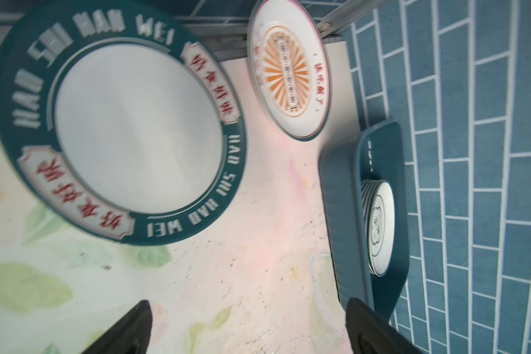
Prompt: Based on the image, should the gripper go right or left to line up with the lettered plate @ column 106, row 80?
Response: left

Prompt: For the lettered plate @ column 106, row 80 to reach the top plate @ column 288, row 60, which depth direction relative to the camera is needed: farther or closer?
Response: farther

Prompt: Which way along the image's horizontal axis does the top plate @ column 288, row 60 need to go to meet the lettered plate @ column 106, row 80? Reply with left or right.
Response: left

